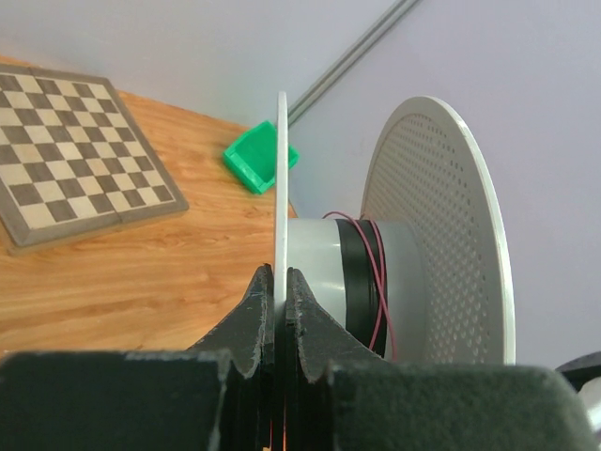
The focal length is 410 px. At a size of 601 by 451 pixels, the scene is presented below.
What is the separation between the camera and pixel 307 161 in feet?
3.50

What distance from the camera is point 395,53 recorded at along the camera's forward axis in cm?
93.3

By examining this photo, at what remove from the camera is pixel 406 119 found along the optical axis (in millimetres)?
194

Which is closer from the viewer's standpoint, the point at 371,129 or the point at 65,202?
the point at 65,202

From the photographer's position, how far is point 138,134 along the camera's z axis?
694mm

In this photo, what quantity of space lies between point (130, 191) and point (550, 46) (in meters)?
0.79

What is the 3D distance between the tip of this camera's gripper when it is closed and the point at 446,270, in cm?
6.1

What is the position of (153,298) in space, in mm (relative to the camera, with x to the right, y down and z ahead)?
(-207, 102, 561)

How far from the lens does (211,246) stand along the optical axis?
70.9 centimetres

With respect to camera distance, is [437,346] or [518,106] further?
[518,106]

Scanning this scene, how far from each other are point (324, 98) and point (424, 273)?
3.073ft

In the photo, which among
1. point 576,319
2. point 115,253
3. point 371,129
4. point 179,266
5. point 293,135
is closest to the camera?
point 115,253

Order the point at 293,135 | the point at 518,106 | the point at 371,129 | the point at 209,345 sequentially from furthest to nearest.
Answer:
the point at 293,135
the point at 371,129
the point at 518,106
the point at 209,345

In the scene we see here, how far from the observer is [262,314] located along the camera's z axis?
98 millimetres

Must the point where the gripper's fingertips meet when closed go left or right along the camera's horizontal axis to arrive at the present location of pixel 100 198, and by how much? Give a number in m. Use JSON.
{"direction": "left", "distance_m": 0.273}

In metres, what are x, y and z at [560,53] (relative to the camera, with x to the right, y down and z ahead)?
(0.470, -0.313, 0.751)

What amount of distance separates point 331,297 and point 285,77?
87.7 cm

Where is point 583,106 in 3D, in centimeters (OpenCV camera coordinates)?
(49.9, -20.9, 73.1)

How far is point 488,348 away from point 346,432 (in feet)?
0.35

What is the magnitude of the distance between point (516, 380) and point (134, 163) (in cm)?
68.5

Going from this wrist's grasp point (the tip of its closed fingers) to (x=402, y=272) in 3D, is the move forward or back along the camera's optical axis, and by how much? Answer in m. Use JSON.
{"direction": "forward", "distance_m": 0.026}

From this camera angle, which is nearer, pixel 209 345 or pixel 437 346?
pixel 209 345

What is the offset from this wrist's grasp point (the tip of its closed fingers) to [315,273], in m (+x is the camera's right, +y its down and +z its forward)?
(0.014, 0.002, 0.027)

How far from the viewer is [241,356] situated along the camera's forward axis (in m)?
0.07

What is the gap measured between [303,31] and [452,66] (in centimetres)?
32.0

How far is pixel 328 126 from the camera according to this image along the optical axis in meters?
1.03

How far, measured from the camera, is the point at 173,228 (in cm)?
66.5
